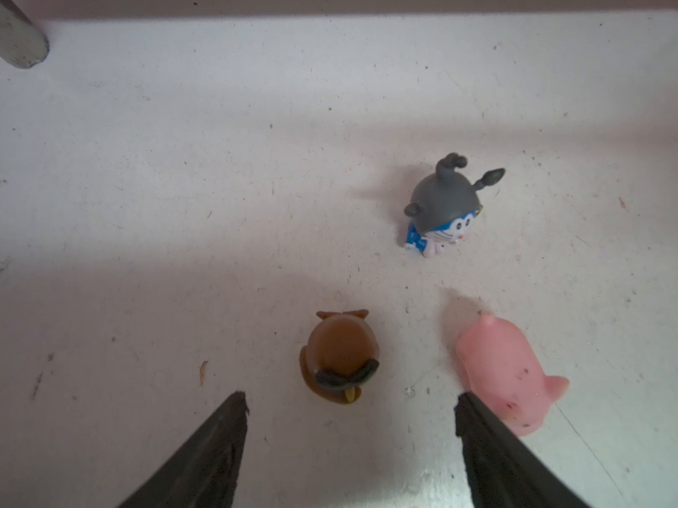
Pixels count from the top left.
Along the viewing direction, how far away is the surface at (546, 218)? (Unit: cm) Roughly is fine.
approximately 16 cm
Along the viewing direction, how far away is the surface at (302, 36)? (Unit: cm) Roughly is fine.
approximately 18 cm
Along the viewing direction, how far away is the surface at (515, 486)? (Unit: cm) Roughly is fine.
approximately 6 cm
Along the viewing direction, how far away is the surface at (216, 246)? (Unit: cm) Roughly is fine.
approximately 15 cm
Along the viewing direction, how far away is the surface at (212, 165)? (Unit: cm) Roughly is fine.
approximately 16 cm
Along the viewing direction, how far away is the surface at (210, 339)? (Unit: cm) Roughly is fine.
approximately 14 cm
